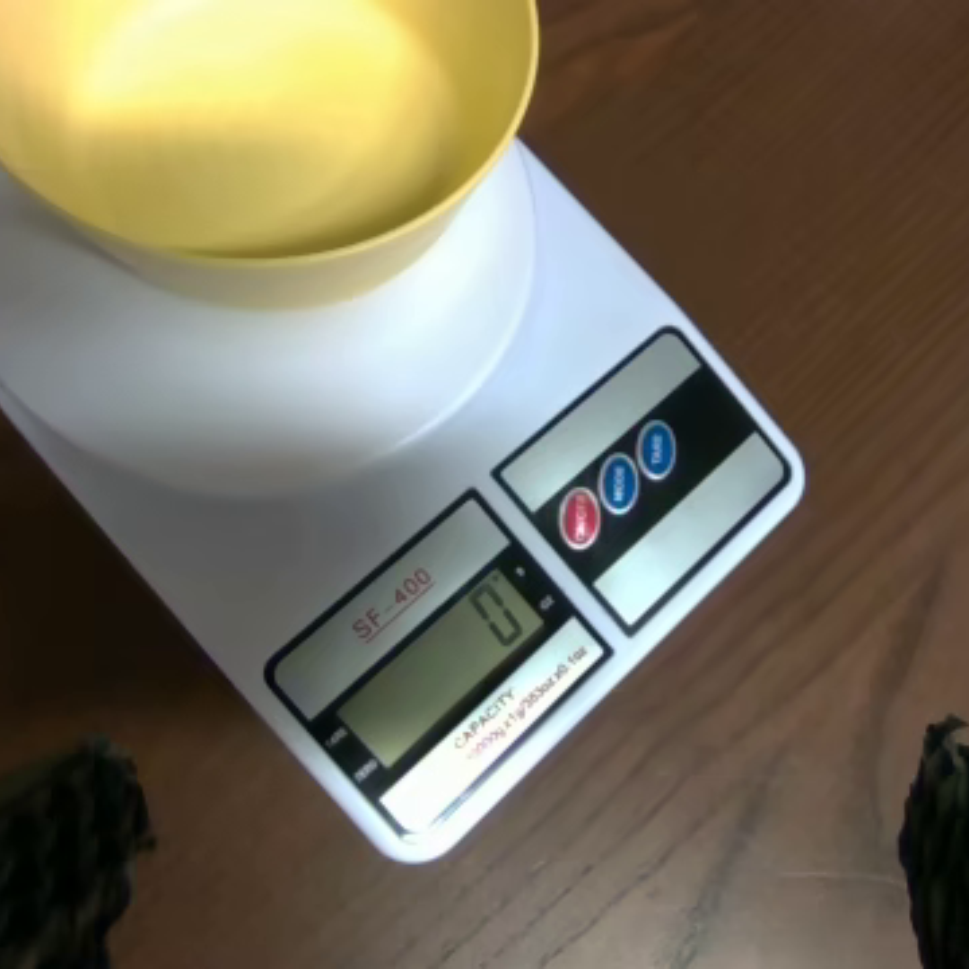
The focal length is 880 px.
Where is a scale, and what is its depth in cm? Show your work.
Position in the image: (432, 483)
Edges: (132, 561), (558, 186)
Size in the image = sqrt((558 - 132)^2 + (561 - 186)^2) = 568 px
Actual size: about 14.9 cm
Distance from the camera = focal length * actual size / size in the image = 880 * 14.9 / 568 = 23.1 cm
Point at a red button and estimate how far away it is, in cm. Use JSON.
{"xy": [582, 512], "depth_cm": 22.6}
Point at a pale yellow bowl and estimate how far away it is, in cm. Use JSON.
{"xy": [259, 138], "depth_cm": 21.3}
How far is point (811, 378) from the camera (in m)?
0.268
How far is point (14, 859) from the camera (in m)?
0.080
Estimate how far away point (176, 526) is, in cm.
20.4
